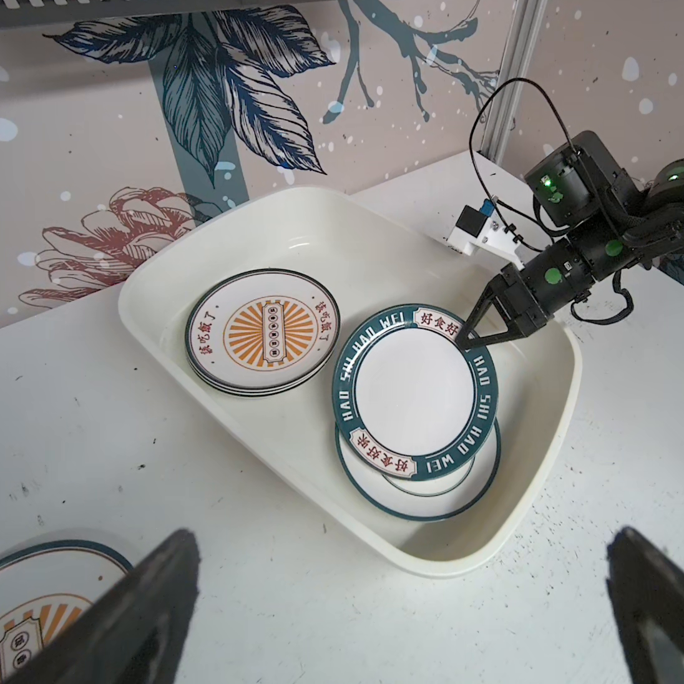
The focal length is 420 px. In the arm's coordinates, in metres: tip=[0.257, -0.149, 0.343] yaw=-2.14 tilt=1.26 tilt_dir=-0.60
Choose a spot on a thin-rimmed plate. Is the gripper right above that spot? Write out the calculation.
Thin-rimmed plate: pixel (453, 498)
Going straight down, the gripper lands: below the image
Error right in the image: about 0.089 m
Error up in the image: about 0.147 m
Image right, in the arm's axes = (cos(yaw), sin(yaw)) = (cos(-2.14), sin(-2.14)) = (-0.539, -0.842)
Image up, in the arm's axes = (-sin(yaw), cos(yaw)) = (0.842, -0.539)
Move = error right * image right + error up * image up = 0.089 * (-0.539, -0.842) + 0.147 * (0.842, -0.539) = (0.076, -0.154) m
Goal = tip + move = (0.257, -0.149) + (0.076, -0.154) = (0.333, -0.303) m
Distance to move = sqrt(0.076^2 + (-0.154)^2) = 0.172 m
Lined up (within 0.02 m)? 0.172 >= 0.02, so no
